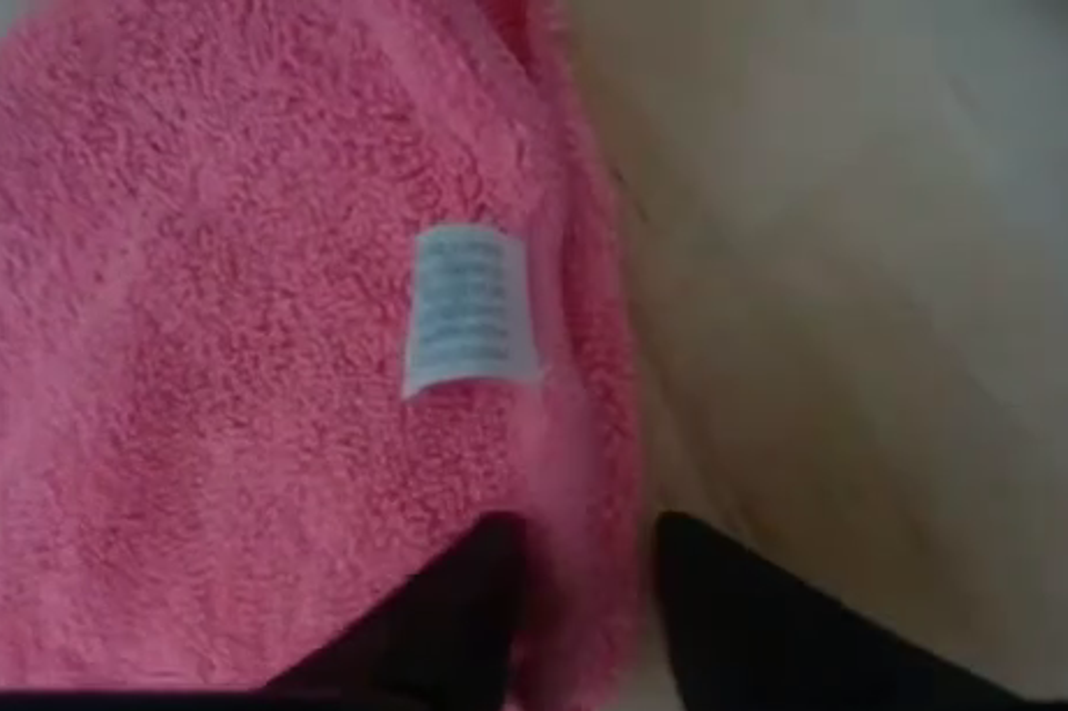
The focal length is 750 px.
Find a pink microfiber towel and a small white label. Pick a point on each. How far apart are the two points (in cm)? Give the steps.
Pink microfiber towel: pixel (126, 478), depth: about 13.6 cm
Small white label: pixel (471, 339), depth: about 10.3 cm
Offset across the image: about 6.9 cm
Depth offset = 13.6 - 10.3 = 3.3 cm
Straight-line distance = sqrt(offset across the image^2 + depth offset^2) = sqrt(6.9^2 + 3.3^2) = 7.6 cm
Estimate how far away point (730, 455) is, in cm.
10.2
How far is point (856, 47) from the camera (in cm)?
9.4
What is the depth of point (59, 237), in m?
0.139
